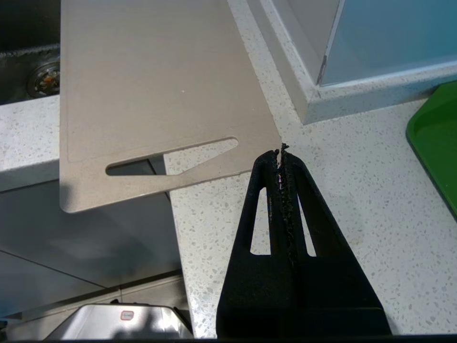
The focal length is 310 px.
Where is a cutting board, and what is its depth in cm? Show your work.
Position in the image: (162, 93)
Opposite edges: (60, 106), (267, 106)
Size in pixels = 267 - 60 = 207 px
Real size ≈ 26.2 cm
Distance = focal length * real size / size in pixels = 310 * 26.2 / 207 = 39.2 cm
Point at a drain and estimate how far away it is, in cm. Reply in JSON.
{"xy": [44, 80], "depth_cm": 72.0}
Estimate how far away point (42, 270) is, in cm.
71.3
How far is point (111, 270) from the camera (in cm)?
87.1
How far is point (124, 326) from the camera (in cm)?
86.3
